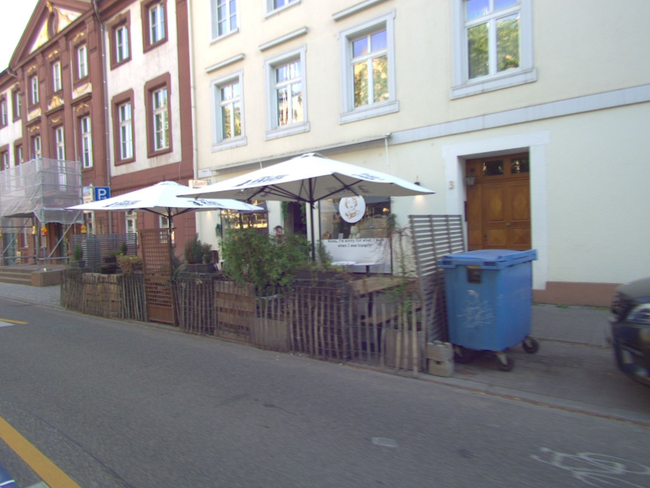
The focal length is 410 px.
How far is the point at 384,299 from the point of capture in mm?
5024

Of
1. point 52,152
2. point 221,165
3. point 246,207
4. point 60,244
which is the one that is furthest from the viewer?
point 52,152

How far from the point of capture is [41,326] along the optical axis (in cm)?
823

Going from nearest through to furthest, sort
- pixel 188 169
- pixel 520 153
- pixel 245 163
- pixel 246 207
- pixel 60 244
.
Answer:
pixel 520 153 < pixel 246 207 < pixel 245 163 < pixel 188 169 < pixel 60 244

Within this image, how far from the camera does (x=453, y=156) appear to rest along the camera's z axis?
29.3 ft

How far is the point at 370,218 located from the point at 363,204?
465 mm

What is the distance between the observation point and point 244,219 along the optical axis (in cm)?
1471

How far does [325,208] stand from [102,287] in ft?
18.9

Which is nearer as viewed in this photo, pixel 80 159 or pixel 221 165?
pixel 221 165

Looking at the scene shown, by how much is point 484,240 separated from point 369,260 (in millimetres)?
2603

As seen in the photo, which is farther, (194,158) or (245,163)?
(194,158)

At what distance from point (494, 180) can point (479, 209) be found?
0.66 meters

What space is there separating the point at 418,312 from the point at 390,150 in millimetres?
3817

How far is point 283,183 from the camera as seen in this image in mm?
5901

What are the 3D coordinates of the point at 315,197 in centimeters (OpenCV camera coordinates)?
(-22, -101, 942)

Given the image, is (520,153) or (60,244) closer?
(520,153)

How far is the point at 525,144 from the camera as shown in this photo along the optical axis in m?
8.14

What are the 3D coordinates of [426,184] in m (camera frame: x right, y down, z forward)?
(2.23, -1.28, 9.29)

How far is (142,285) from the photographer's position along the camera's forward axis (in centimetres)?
802

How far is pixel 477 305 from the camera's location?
15.7ft

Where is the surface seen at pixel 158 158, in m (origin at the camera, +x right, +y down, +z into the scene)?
(-6.13, -3.07, 14.90)

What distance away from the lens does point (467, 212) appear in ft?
30.4

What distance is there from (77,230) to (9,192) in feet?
11.8
